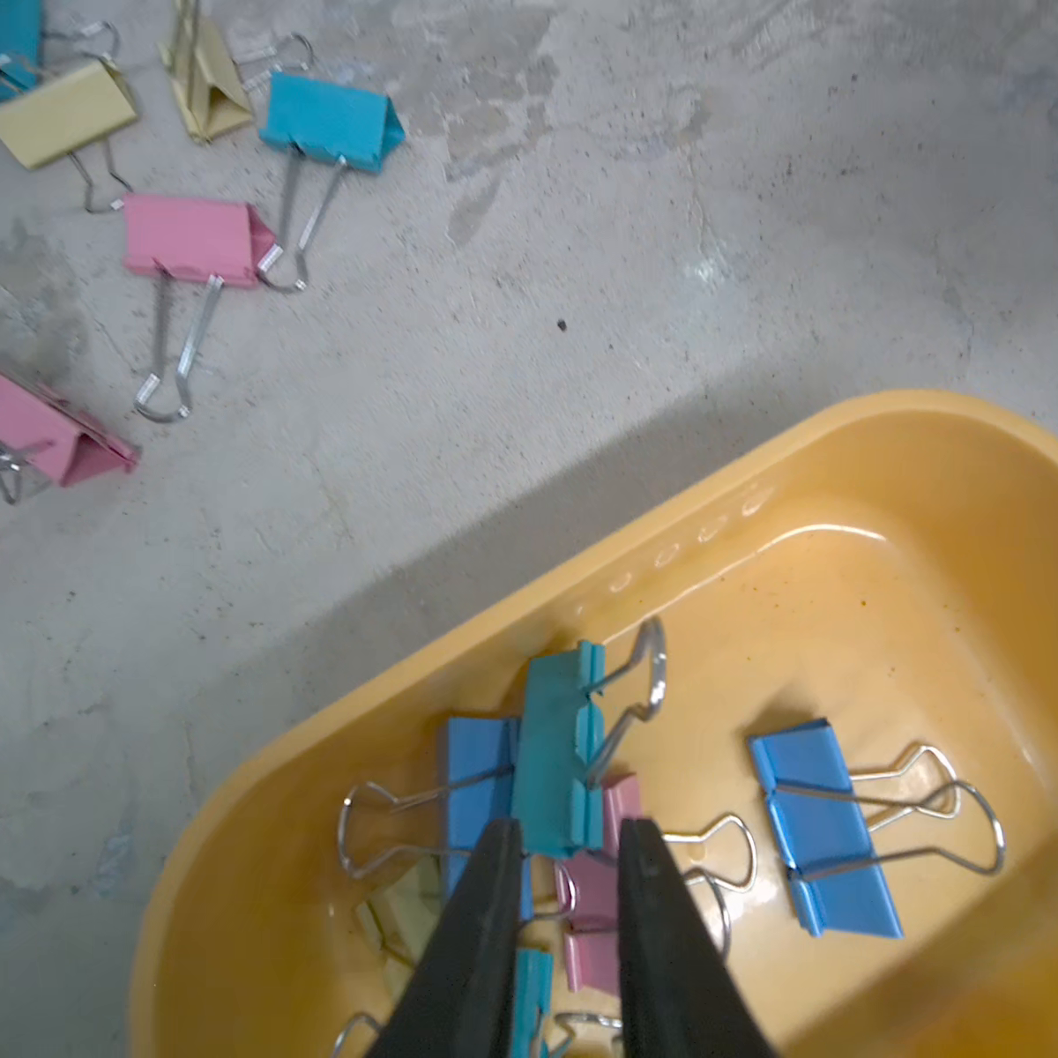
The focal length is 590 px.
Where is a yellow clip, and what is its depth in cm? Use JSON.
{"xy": [63, 115], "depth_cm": 24.2}
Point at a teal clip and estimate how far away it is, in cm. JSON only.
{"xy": [557, 802], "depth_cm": 14.5}
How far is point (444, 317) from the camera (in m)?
0.223
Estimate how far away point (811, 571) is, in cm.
19.5
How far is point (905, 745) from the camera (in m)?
0.182
